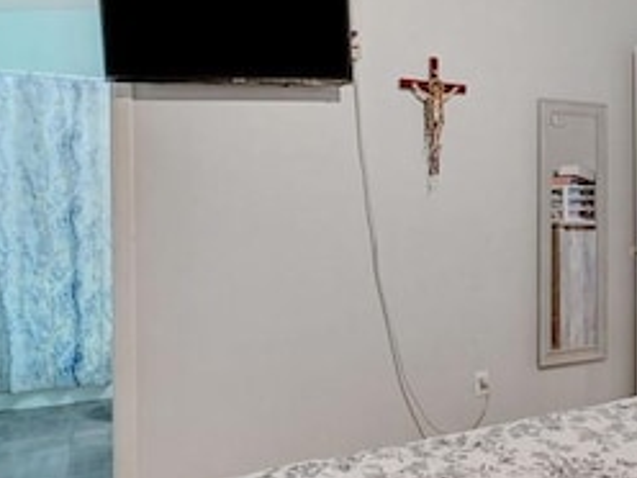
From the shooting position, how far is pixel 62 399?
487 centimetres

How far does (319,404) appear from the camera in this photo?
3286 millimetres

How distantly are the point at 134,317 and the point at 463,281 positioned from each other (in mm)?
1377

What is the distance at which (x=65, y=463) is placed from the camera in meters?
3.79

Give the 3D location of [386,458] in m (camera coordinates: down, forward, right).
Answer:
(0.51, 1.77, 0.17)

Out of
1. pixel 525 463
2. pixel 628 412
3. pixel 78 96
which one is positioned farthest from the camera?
pixel 78 96

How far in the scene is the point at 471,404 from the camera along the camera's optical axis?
3.41 metres

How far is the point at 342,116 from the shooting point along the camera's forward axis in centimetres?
321

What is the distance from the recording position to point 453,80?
3.31 metres

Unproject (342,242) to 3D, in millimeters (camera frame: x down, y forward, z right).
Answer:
(12, 3256, 124)

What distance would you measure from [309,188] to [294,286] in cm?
41

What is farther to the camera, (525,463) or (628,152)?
(628,152)

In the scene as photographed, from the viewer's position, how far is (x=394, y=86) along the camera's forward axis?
3.25 m

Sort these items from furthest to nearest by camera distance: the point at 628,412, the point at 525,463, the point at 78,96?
the point at 78,96 → the point at 628,412 → the point at 525,463

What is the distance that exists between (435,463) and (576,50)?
2470 mm

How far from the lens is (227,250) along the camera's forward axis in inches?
125

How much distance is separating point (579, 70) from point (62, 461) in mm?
3059

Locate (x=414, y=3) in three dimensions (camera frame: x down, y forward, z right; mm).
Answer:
(-1046, 3256, 436)

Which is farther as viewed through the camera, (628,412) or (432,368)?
(432,368)

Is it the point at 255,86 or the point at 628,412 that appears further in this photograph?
the point at 255,86

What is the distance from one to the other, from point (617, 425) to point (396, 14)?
2060 millimetres

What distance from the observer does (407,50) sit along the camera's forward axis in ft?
10.7

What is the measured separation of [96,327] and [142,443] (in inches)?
73.2
